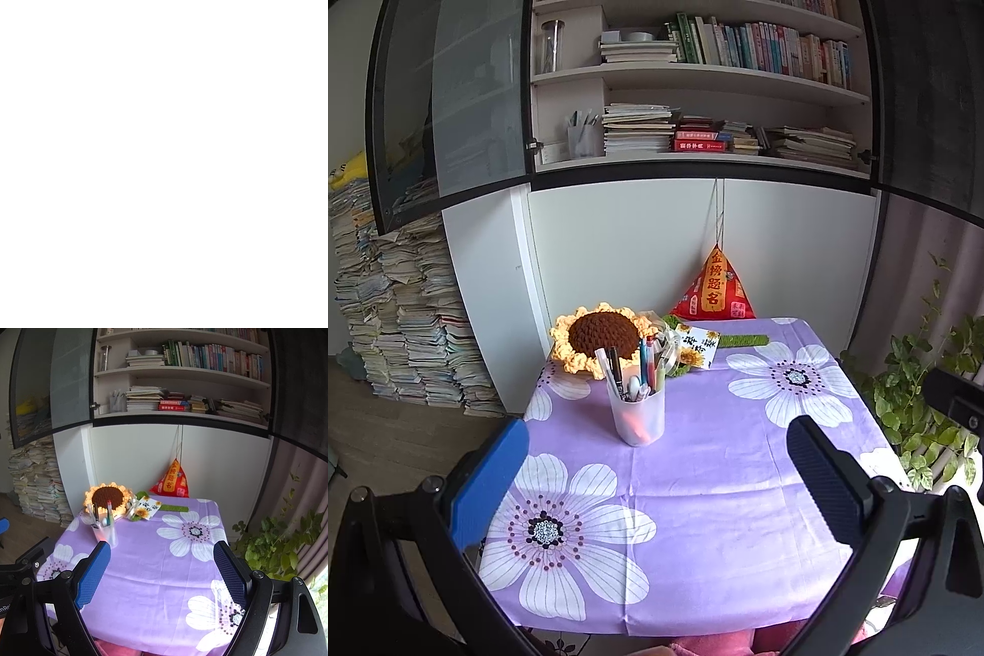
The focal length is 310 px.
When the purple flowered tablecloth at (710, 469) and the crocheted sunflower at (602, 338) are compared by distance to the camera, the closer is the purple flowered tablecloth.
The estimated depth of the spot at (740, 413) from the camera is 0.46 m.
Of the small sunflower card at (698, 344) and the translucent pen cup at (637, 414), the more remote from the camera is the small sunflower card.
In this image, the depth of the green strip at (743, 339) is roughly 0.61 m.
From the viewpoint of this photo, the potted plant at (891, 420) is 0.53 m away.
